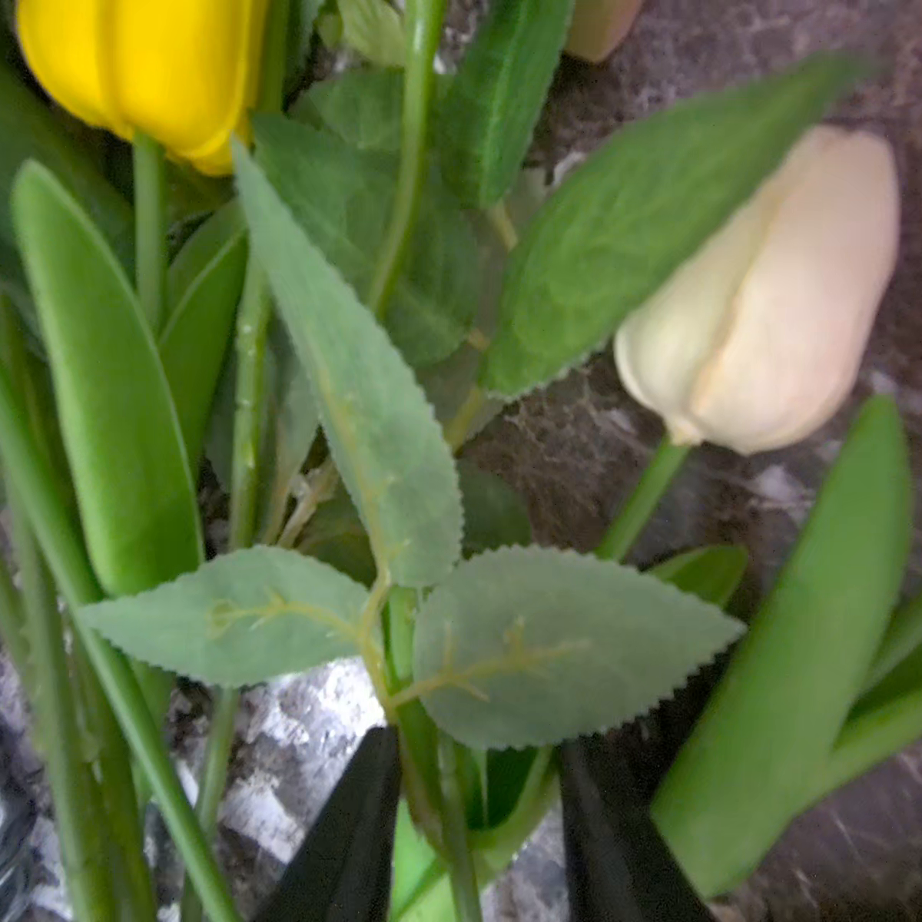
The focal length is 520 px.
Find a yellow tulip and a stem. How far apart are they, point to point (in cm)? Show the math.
Yellow tulip: pixel (142, 65), depth ≈ 8.2 cm
Stem: pixel (424, 78), depth ≈ 8.5 cm
Gap in the image plane ≈ 4.5 cm
Depth gap = 8.5 − 8.2 = 0.3 cm
Total distance = √(gap in the image plane² + depth gap²) = √(4.5² + 0.3²) = 4.5 cm
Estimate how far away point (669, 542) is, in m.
0.104
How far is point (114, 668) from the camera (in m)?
0.086
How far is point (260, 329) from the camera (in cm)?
9.8
